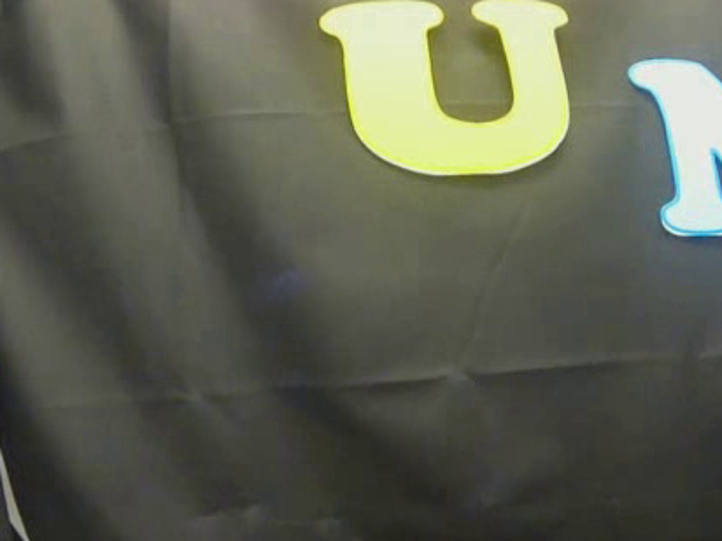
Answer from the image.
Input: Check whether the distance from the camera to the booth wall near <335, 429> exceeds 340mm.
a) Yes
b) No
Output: a
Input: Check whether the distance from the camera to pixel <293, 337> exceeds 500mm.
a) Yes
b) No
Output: a
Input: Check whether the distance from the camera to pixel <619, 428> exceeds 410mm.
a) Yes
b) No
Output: a
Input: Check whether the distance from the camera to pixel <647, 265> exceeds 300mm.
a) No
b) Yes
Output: b
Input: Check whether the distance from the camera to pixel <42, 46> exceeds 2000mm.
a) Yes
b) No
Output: b
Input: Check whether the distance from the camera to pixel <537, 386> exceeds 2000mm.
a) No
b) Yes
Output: a
